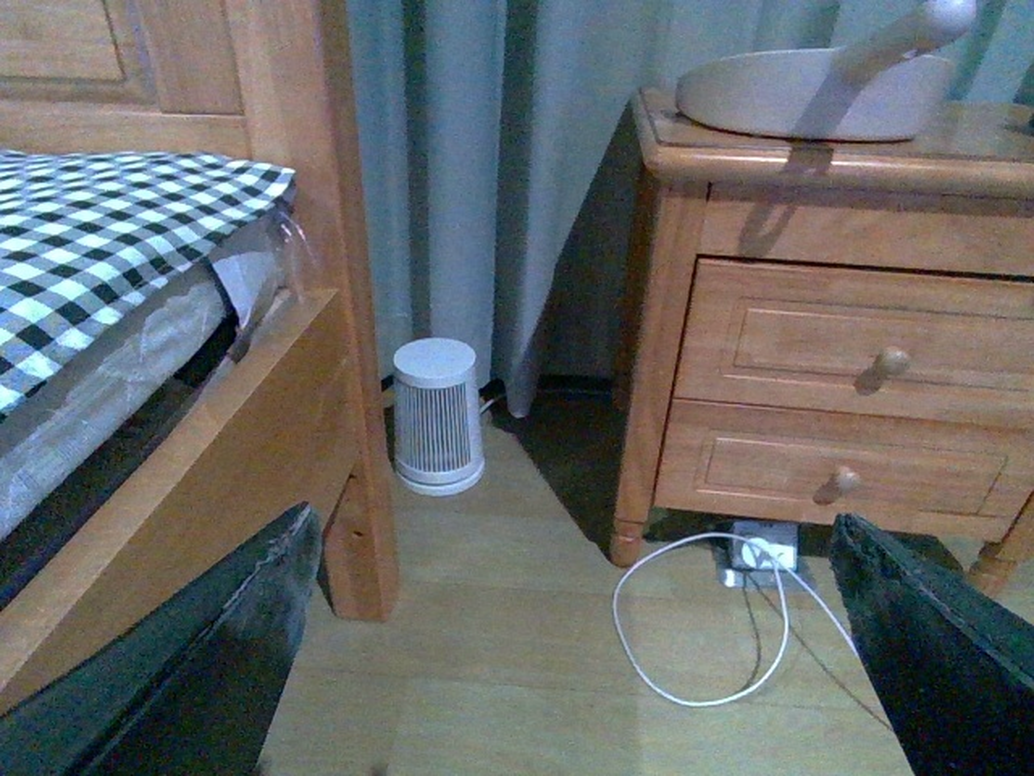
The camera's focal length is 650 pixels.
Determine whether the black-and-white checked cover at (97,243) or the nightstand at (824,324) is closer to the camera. The black-and-white checked cover is closer.
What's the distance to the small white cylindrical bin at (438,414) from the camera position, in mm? Depth: 853mm.
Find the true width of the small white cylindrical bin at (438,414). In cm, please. Approximately 11.7cm.
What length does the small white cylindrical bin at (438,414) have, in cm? Looks like 21.9cm.
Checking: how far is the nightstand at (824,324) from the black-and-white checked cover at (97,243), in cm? Straight line: 54.6cm.
